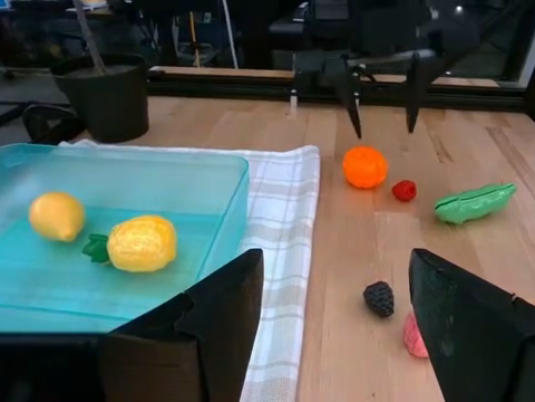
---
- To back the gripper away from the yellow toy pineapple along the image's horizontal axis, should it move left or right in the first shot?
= right
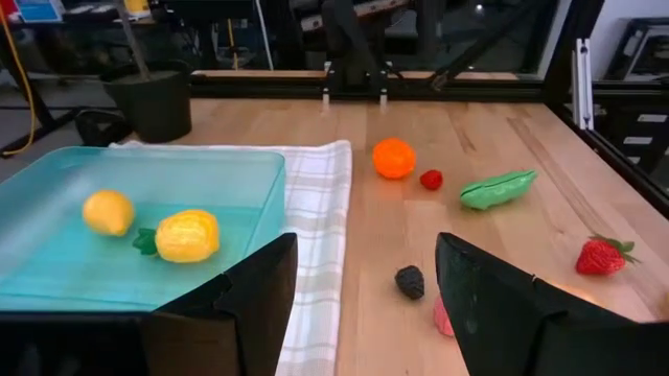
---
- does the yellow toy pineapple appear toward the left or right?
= left
